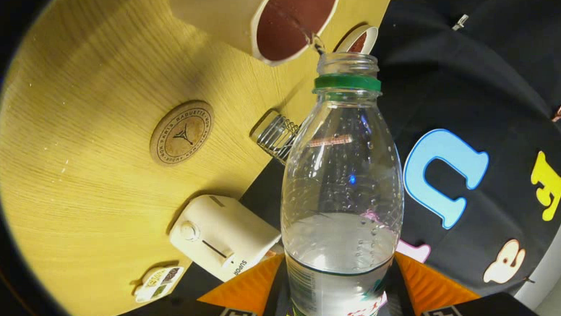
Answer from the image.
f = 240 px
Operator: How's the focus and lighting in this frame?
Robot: Fairly sharp and adequately lit
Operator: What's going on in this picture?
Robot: A gripper is at a clear plastic bottle with liquid in it, near a tipped cup above its mouth, with a wood-look table and a dark surface with colourful cutouts behind.
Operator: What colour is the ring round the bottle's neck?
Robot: The neck ring is green.
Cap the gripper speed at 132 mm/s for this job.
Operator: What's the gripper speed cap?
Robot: 132 mm/s
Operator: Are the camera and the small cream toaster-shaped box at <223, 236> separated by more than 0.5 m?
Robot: No.
